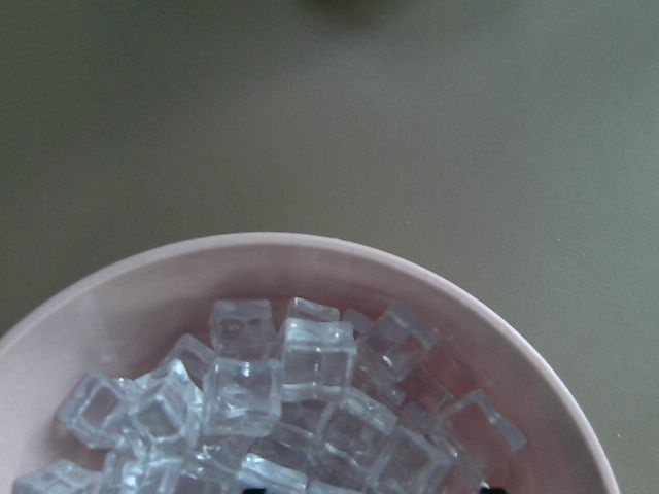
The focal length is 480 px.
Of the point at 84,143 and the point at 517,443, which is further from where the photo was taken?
the point at 84,143

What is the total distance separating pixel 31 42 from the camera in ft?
0.767

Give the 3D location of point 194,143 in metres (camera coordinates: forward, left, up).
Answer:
(0.232, 0.067, 0.050)

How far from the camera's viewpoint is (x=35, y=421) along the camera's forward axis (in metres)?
0.158

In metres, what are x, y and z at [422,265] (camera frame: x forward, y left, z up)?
(0.229, -0.044, -0.009)

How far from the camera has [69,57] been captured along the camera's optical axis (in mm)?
234

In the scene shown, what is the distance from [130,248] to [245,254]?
0.111 meters

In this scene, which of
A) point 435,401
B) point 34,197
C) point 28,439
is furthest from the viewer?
point 34,197

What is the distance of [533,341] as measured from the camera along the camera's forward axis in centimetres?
22.8

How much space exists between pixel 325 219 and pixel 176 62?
0.352ft

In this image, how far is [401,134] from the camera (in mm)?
234

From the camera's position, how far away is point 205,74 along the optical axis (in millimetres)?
234

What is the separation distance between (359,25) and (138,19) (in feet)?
0.361

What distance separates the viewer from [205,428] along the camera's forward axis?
0.167 m

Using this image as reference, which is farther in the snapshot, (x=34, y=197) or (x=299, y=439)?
(x=34, y=197)

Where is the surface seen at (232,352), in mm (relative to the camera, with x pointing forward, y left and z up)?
(178, 37, -40)

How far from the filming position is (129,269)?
0.131 metres

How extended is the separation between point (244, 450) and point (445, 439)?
7.6cm

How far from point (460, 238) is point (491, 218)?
0.018m

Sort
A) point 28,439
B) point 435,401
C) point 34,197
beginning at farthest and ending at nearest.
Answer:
point 34,197 → point 435,401 → point 28,439

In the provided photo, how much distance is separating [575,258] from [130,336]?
0.660ft

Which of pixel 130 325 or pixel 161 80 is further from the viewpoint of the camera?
pixel 161 80

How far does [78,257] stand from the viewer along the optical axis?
8.95 inches
